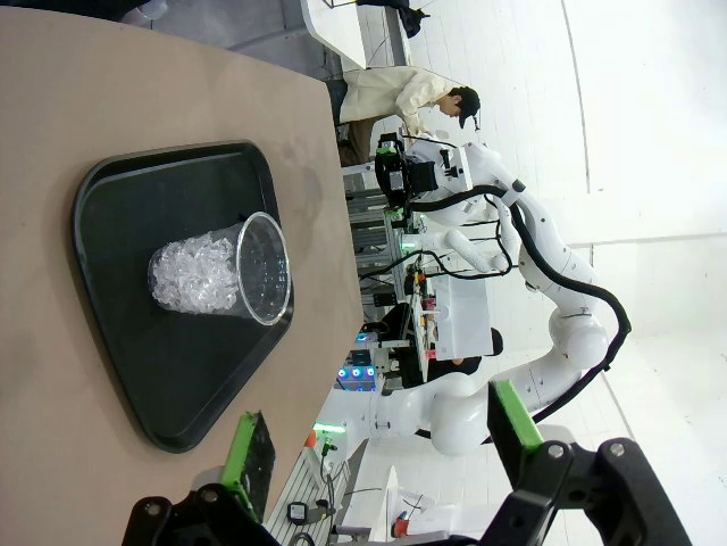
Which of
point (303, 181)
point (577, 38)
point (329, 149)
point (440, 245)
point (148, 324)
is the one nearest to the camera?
point (148, 324)

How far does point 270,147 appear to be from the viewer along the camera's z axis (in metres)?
0.575

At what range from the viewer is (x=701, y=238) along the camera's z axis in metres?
3.495

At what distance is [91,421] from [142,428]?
5.0 centimetres

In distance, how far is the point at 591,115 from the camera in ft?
11.108

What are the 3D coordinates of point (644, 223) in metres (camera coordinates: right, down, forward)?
(2.865, -0.758, 3.630)

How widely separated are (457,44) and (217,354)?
4.030 m

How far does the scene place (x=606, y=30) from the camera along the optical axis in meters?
2.990

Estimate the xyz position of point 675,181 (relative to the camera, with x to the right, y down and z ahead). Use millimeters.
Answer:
(3179, -1198, 3373)

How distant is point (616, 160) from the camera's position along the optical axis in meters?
3.487

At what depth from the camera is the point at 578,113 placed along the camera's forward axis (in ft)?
11.194

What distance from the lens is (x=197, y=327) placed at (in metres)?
0.395

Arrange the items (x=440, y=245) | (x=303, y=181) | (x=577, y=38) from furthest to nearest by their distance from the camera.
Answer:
(x=577, y=38) > (x=440, y=245) > (x=303, y=181)

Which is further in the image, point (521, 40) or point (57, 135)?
point (521, 40)

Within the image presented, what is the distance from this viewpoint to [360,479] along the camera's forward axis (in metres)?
3.241

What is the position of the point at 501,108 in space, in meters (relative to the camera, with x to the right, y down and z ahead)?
(1.250, -1.821, 3.590)

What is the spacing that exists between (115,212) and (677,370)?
4653mm

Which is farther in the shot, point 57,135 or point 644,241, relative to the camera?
point 644,241

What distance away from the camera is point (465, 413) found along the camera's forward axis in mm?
826

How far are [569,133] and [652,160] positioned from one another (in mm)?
967

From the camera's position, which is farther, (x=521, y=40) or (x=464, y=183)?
(x=521, y=40)

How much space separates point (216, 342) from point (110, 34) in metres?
0.334

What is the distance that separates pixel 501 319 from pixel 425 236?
215.4 cm
